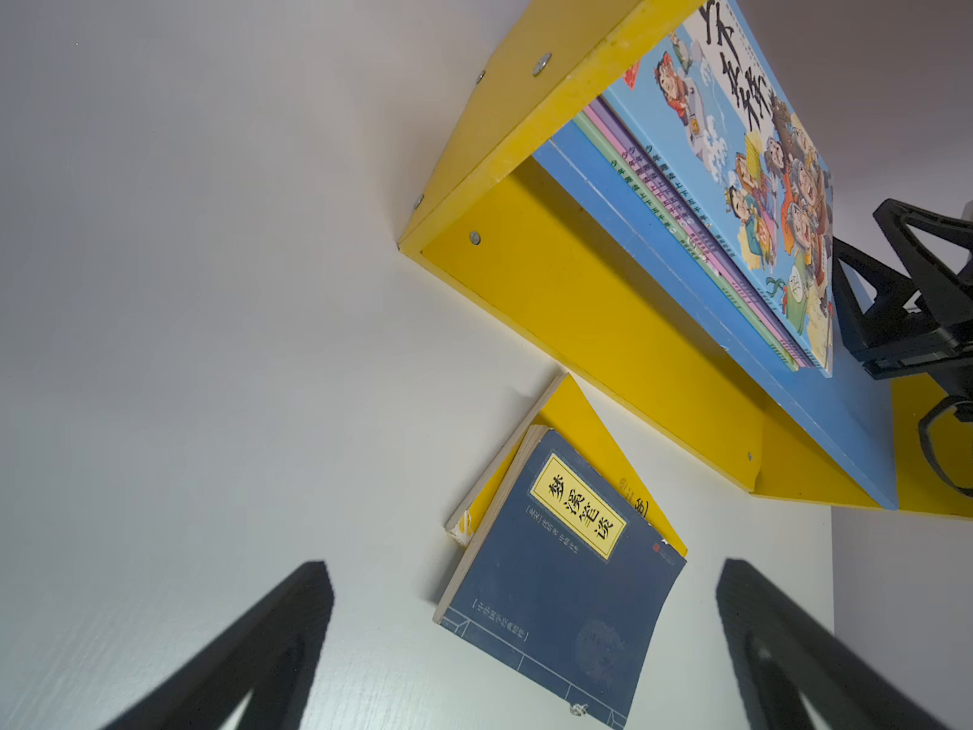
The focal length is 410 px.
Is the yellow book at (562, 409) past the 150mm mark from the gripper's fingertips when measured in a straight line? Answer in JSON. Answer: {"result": true}
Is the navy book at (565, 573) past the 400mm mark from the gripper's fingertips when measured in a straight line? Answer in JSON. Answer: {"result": false}
